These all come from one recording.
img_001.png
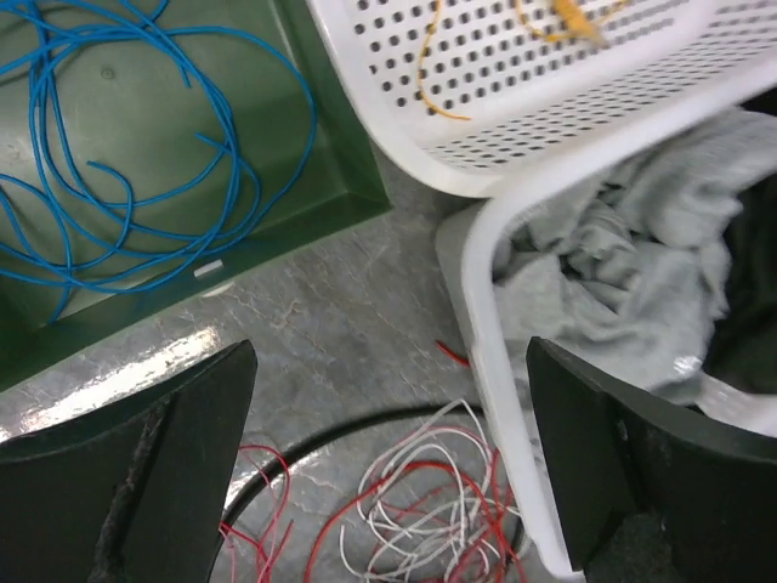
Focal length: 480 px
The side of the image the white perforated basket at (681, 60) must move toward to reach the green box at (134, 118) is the left.
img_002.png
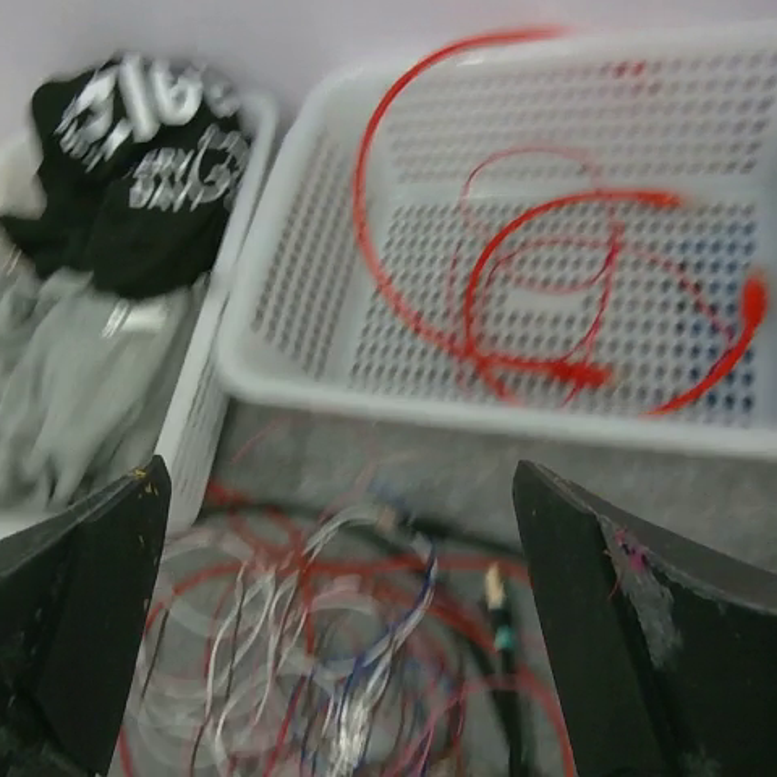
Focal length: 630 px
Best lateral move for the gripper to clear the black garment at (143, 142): right.
